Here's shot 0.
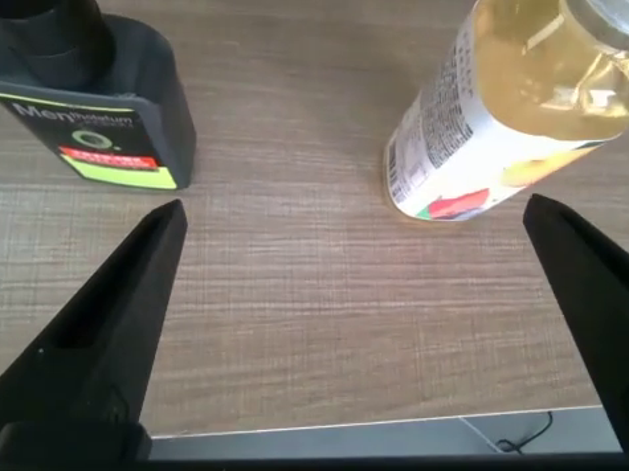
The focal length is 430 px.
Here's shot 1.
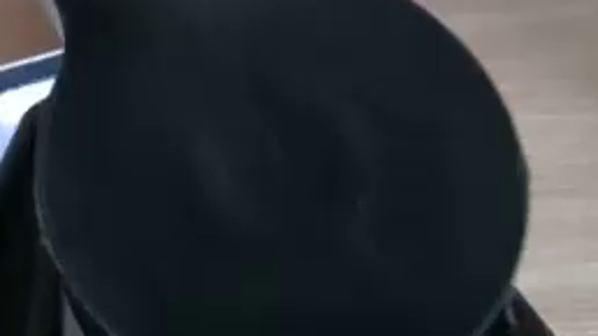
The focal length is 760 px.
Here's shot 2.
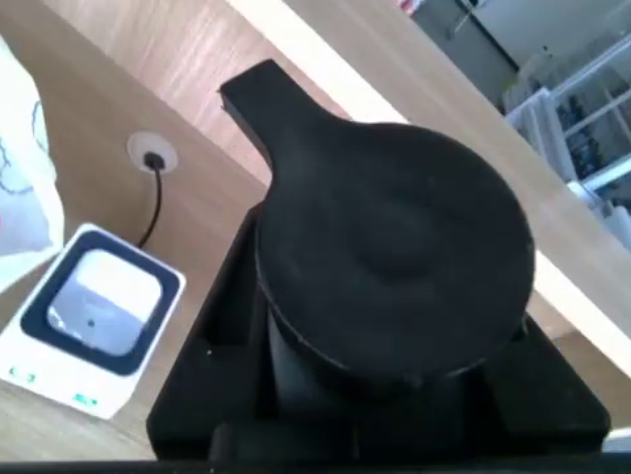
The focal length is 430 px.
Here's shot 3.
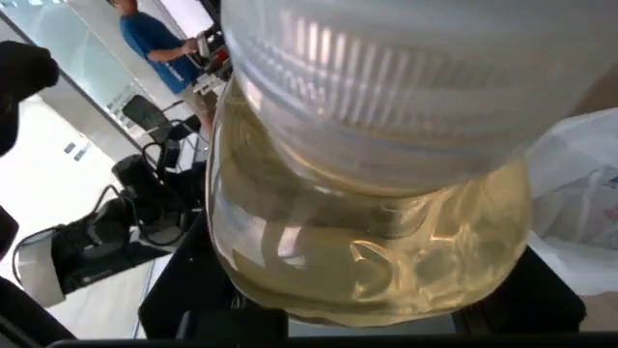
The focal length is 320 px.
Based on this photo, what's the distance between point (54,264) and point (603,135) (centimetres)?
It's about 82.2 cm.
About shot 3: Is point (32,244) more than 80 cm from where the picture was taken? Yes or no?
no
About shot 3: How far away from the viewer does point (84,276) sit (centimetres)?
It's 47.3 cm away.
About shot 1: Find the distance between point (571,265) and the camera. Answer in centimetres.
Looks like 34.1 cm.
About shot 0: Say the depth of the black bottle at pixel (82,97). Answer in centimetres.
Approximately 15.3 cm.
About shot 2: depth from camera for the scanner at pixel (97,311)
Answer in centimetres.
Roughly 25.0 cm from the viewpoint.
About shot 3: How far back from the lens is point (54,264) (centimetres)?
I'd estimate 45.2 cm.
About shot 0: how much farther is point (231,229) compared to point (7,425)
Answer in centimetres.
About 18.3 cm further away.
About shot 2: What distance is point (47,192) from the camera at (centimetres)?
Estimated at 27.1 cm.
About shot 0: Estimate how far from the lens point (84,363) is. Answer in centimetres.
About 7.0 cm.
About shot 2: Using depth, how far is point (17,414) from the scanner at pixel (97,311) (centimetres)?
roughly 8.3 cm
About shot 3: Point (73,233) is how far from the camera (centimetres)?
Somewhere near 47.0 cm.
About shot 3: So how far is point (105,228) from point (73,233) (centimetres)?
Around 4.9 cm, point to point.
